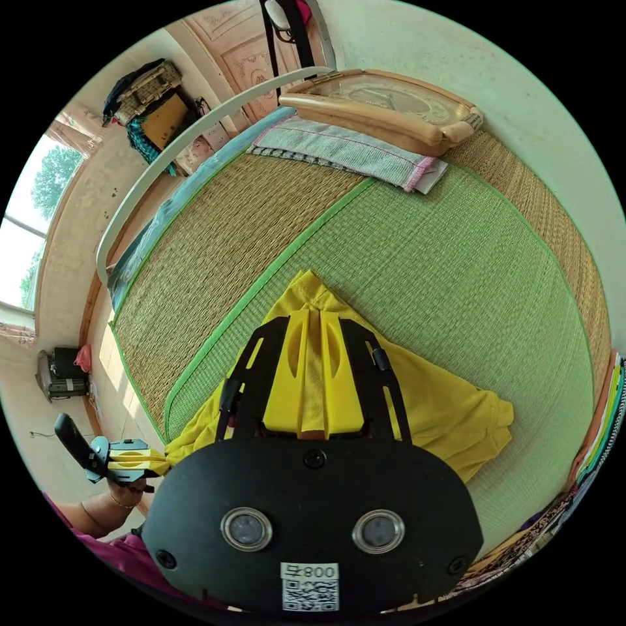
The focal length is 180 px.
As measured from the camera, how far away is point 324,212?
22.0 cm

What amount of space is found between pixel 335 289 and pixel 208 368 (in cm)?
20.2

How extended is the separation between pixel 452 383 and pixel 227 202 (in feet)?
1.350

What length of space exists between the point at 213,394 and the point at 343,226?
27.8cm

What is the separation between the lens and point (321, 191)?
0.748 feet

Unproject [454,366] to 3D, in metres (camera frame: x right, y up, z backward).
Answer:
(0.168, -0.056, -0.169)

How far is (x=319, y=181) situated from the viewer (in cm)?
23.1

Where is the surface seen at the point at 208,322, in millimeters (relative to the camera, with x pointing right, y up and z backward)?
(-148, -6, -236)

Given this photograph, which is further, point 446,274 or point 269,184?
point 269,184

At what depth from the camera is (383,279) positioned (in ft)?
0.652

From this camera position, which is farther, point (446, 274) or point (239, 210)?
point (239, 210)

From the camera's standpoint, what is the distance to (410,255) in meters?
0.195

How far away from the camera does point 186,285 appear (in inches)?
9.92

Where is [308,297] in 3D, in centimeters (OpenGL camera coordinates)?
(-0.3, 2.2, -19.5)

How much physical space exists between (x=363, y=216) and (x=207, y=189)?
309 mm

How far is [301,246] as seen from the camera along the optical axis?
0.221 m

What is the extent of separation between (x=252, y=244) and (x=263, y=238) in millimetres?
18

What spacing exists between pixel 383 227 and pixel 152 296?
0.407 m

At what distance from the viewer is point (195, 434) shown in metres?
0.198

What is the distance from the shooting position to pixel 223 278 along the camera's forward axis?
0.241m
